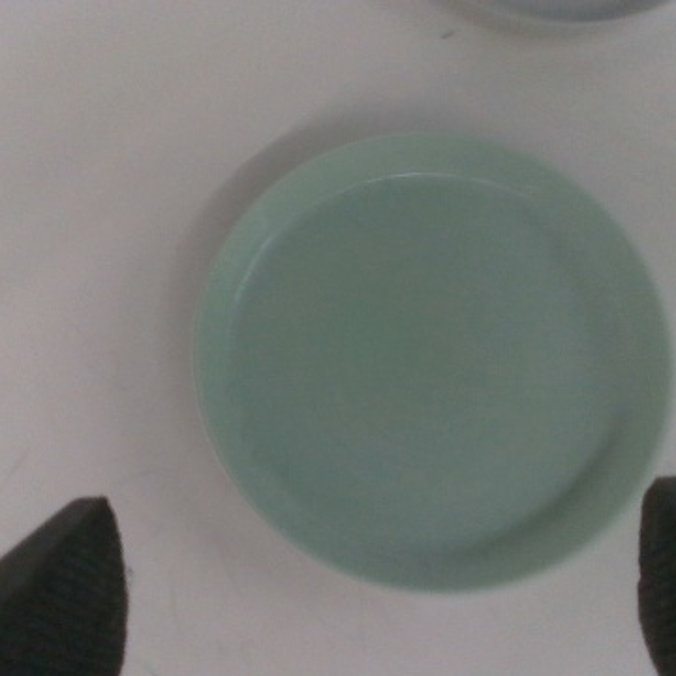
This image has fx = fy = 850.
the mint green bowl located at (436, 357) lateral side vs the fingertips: Right
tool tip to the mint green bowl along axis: 9.1 inches
